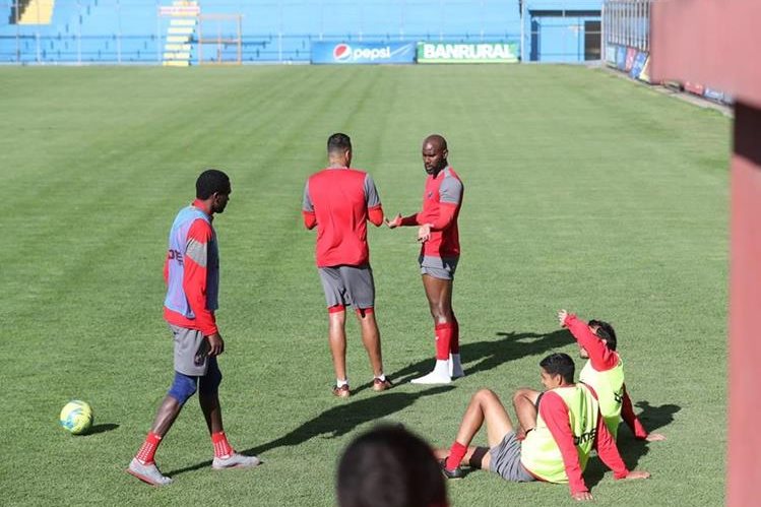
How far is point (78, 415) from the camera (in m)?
20.45
